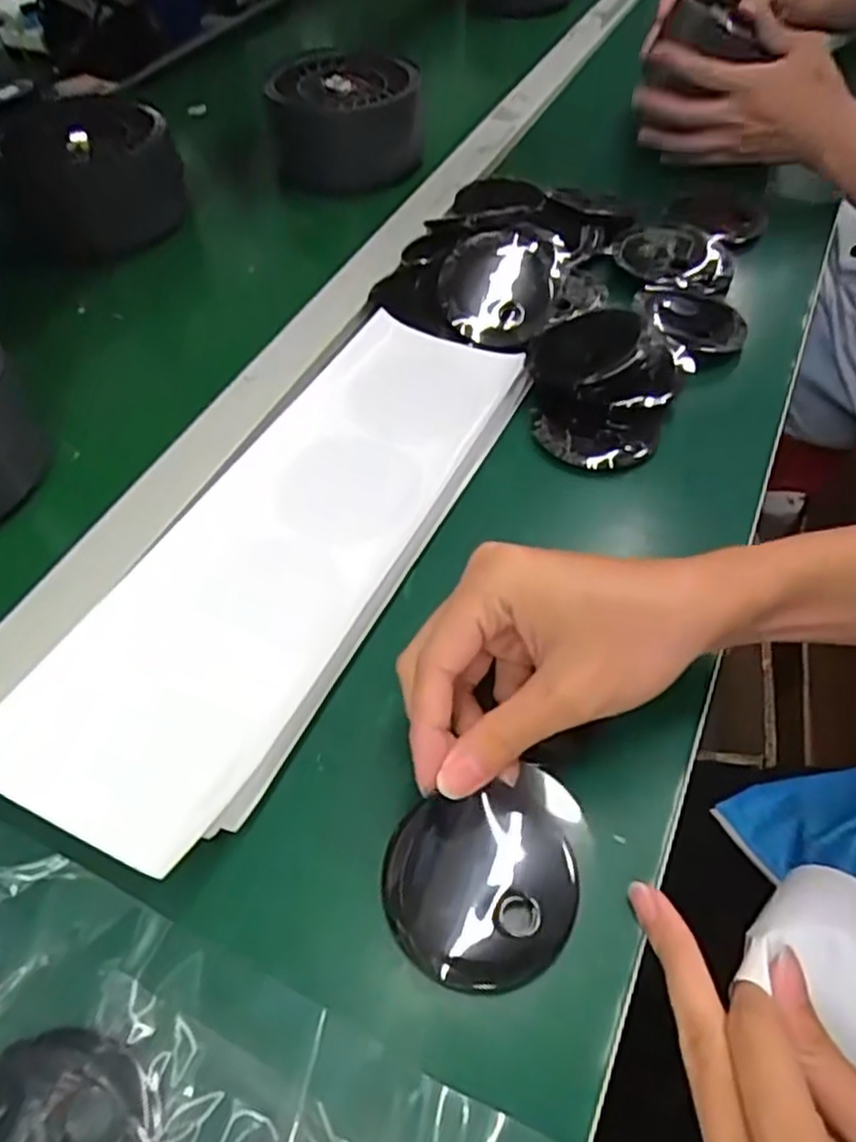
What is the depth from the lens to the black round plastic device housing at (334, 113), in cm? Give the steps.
Opposite edges: (268, 121), (421, 121)
Real span across the view ~ 14.0 cm
Span in the image = 421 - 268 = 153 px
Focal length ~ 730 px
Depth = focal length * real span / span in the image = 730 * 14.0 / 153 = 66.8 cm
